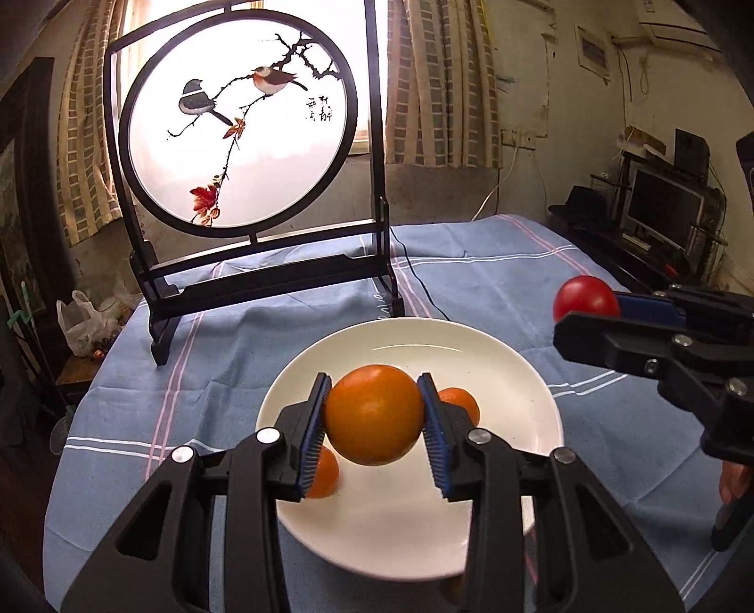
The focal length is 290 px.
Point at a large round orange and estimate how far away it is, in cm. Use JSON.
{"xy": [375, 414], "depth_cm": 8.9}
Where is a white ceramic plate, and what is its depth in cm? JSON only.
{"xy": [495, 373], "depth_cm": 26.7}
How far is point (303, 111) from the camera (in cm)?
27.5
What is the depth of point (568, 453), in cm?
6.1
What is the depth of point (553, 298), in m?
0.388
